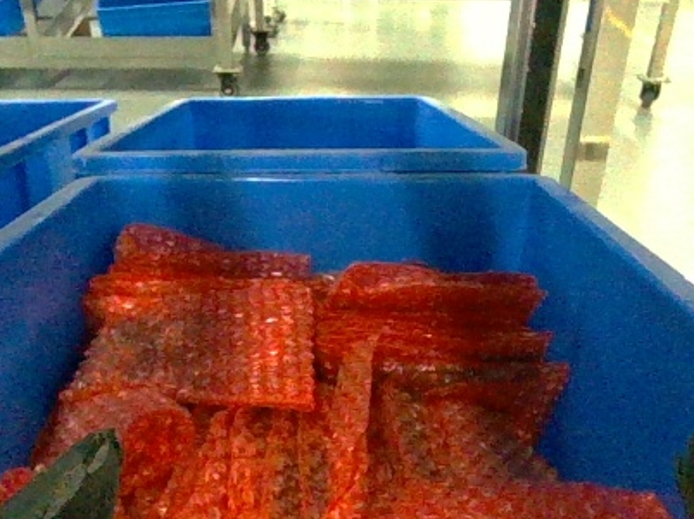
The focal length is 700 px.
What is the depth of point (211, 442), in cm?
32.7
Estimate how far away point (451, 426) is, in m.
0.385
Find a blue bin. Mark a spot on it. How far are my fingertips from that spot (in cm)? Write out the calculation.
Where the fingertips would meet: pixel (392, 451), depth ≈ 10.1 cm
Blue bin: pixel (394, 133), depth ≈ 95.7 cm
Ahead = object depth - fingertip depth = 95.7 - 10.1 = 85.6 cm
Right of the fingertips ≈ 7.9 cm
Down from the fingertips ≈ -24.6 cm
Straight-line distance = √(ahead² + right² + down²) = √(85.6² + 7.9² + (-24.6)²) = 89.4 cm
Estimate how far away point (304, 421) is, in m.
0.361
